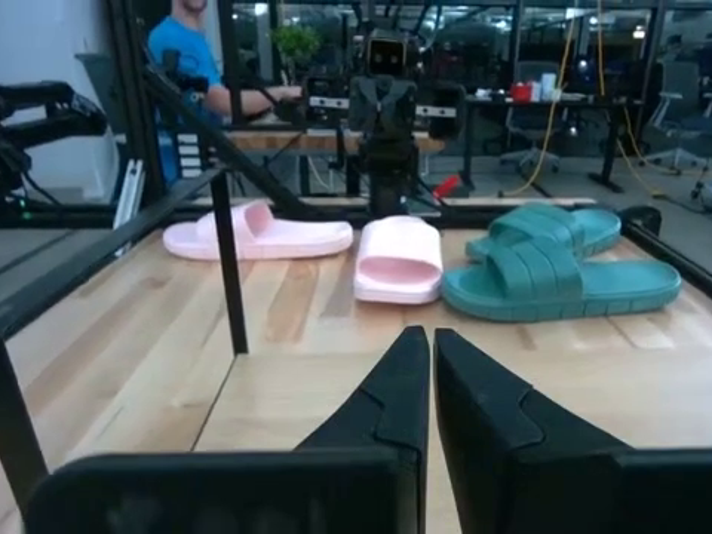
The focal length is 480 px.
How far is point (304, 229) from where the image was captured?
68.4 centimetres

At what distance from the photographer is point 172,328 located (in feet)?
1.589

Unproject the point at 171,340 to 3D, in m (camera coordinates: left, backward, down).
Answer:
(0.170, -0.464, 0.068)

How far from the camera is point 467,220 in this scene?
0.747 meters

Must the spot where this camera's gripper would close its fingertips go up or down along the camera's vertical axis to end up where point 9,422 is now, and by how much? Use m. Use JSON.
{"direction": "down", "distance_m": 0.025}

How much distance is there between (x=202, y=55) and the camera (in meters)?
1.920

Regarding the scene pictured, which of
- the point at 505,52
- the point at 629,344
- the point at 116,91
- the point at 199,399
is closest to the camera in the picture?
the point at 199,399

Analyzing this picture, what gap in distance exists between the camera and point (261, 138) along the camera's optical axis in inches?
68.03

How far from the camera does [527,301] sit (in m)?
0.469

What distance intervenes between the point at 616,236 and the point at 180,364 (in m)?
0.590

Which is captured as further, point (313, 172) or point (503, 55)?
point (503, 55)

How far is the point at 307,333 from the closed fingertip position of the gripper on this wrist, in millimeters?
371

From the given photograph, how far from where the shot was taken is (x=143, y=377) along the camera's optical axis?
412 mm

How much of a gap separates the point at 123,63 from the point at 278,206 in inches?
11.40

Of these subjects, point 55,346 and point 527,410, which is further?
point 55,346

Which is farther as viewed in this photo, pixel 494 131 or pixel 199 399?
pixel 494 131

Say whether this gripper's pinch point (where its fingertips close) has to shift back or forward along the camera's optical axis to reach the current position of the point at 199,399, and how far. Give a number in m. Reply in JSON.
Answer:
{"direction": "forward", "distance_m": 0.274}

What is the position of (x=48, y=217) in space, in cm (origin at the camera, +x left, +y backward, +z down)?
(48.3, -79.8, -7.8)

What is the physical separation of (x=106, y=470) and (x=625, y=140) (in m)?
5.262

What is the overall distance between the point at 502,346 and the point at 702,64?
4979 millimetres

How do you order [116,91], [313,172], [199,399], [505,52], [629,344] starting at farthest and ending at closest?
[505,52]
[313,172]
[116,91]
[629,344]
[199,399]

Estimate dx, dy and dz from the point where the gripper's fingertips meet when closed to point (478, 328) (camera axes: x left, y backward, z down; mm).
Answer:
(-102, -363, 43)

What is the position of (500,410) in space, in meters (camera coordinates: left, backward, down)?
(-0.020, -0.067, 0.020)

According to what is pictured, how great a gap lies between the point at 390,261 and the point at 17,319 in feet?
1.400

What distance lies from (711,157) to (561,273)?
16.215 feet

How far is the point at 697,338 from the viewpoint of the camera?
438mm

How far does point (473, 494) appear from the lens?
0.072 metres
